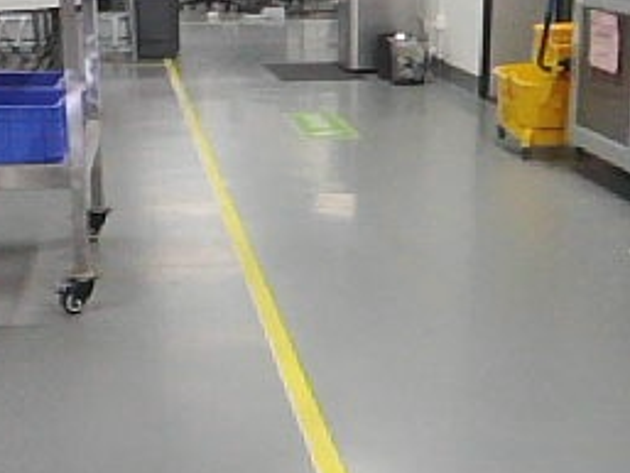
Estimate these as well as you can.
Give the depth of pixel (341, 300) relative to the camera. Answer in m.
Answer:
3.29
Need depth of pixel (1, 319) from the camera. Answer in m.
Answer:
3.09
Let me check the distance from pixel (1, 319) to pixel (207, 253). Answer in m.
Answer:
0.78
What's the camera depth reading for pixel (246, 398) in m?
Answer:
2.62
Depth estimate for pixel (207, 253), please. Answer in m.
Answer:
3.69
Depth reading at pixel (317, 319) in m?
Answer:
3.12
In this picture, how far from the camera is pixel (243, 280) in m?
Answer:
3.42
